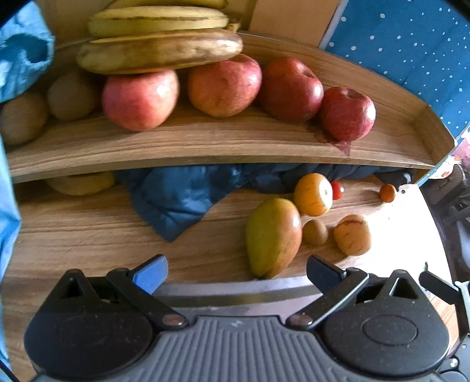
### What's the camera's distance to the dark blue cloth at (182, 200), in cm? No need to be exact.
Approximately 19 centimeters.

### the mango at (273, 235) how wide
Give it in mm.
roughly 50 millimeters

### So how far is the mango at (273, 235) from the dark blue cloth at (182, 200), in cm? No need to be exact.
About 9 centimeters.

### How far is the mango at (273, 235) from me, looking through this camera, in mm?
Close to 177 millimeters.

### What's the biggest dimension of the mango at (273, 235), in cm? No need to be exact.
Approximately 7 centimeters.

